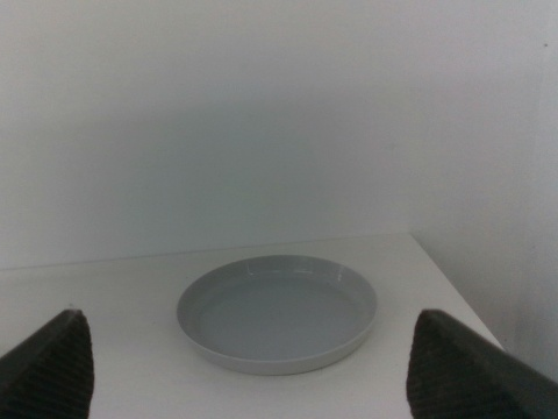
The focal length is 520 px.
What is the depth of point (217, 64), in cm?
57.8
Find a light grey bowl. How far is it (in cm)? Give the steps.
Location: (276, 313)
Edges: (177, 314), (374, 314)
Apparent span = 374 - 177 = 197 px
Actual span: about 18.2 cm
Distance = focal length * actual span / apparent span = 520 * 18.2 / 197 = 48.0 cm
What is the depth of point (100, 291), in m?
0.593
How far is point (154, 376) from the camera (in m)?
0.439
